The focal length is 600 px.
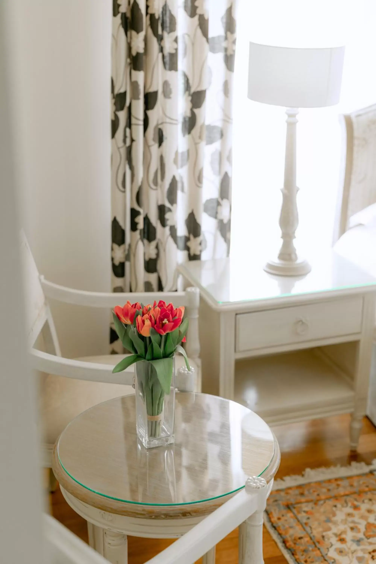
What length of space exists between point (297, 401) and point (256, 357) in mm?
304

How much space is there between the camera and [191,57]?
2197mm

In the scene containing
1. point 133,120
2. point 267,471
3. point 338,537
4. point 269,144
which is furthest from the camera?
point 269,144

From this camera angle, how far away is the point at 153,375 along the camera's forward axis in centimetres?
128

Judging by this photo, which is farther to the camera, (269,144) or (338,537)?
(269,144)

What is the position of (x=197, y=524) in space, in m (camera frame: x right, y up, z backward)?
(0.02, -0.42, -1.05)

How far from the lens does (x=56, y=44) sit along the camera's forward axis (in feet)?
7.15

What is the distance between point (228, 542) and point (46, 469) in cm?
61

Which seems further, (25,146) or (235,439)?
(25,146)

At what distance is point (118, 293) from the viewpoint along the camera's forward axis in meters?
2.01

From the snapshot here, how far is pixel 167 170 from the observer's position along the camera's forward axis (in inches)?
88.3

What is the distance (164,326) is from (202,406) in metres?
0.38

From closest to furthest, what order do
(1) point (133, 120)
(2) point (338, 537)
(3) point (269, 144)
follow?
(2) point (338, 537), (1) point (133, 120), (3) point (269, 144)

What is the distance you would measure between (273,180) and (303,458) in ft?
4.05

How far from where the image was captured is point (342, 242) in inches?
102

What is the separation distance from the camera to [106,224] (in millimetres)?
2424

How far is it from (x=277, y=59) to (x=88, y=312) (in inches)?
49.4

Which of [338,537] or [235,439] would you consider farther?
[338,537]

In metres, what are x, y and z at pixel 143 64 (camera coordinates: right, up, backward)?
(-0.16, 0.76, -2.10)

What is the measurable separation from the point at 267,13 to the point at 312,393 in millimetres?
1532

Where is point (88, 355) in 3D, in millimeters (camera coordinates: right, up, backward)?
(-425, -315, -2566)

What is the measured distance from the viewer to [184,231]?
2426 mm

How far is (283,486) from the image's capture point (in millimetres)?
2039
